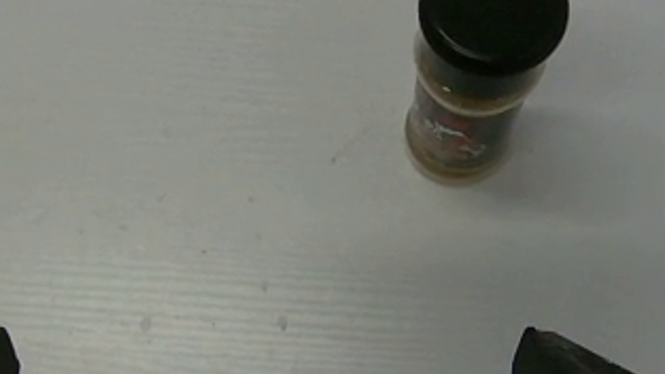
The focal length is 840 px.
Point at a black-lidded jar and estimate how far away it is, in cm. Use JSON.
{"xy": [493, 1], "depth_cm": 22.7}
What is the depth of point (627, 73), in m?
0.325
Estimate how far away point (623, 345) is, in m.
0.299
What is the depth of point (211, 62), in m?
0.347
